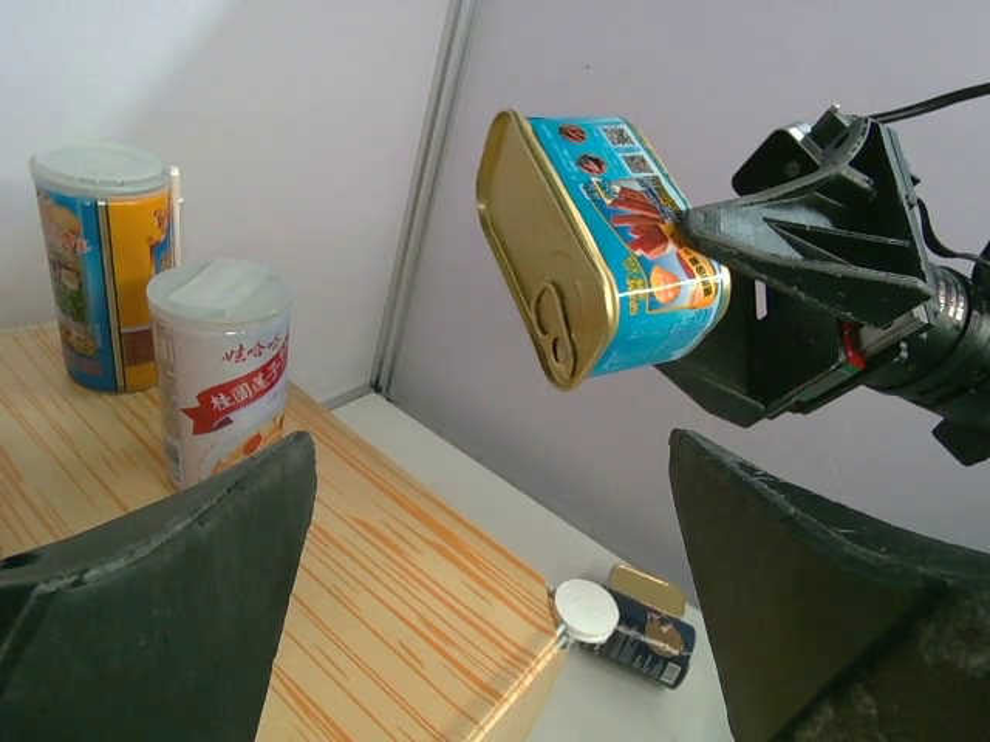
Reading the photo left to right like a line of English text, do you come to the white-red can located at <221, 309> before or after the photo's centre?
before
If this picture were rotated 180 degrees, would the white-red can located at <221, 309> end up to the right or left of the white lid located at <585, 606>?
right
Which side of the photo, bottom or top, should a crop start from so that the white-red can located at <221, 309> disappears before the white lid located at <585, 606>?
top
